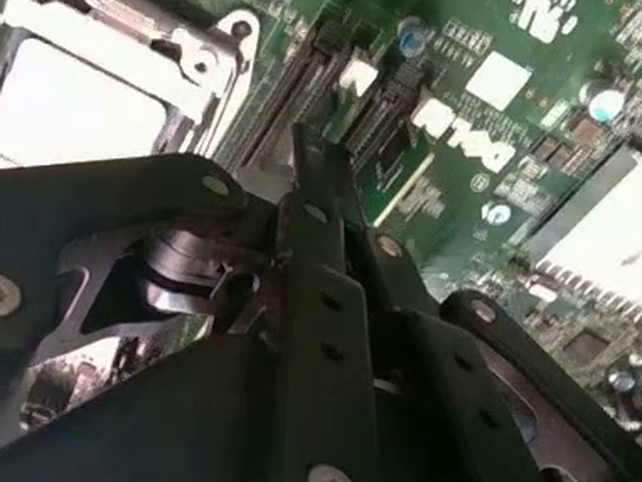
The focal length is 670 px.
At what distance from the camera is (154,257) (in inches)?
4.40

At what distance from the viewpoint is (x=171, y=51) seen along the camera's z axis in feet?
0.562

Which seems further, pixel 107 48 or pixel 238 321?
pixel 107 48

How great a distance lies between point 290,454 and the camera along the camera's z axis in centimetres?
6.8

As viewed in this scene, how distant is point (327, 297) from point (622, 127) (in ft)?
0.425

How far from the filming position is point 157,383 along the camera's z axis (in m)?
0.078

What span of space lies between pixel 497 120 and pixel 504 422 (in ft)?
0.381

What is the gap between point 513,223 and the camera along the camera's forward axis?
0.209 meters

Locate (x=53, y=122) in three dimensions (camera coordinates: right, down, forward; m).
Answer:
(-0.075, -0.033, 0.181)

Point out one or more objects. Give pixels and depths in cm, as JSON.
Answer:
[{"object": "socket", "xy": [90, 80], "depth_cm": 17.4}]

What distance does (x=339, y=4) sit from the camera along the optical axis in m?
0.169

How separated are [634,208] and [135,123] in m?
0.141

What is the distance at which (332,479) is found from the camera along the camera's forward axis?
68mm

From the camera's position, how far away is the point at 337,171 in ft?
0.500

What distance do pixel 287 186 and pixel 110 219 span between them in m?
0.054

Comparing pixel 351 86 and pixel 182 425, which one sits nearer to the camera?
pixel 182 425

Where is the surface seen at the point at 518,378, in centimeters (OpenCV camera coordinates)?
(3.3, 2.3, 11.6)
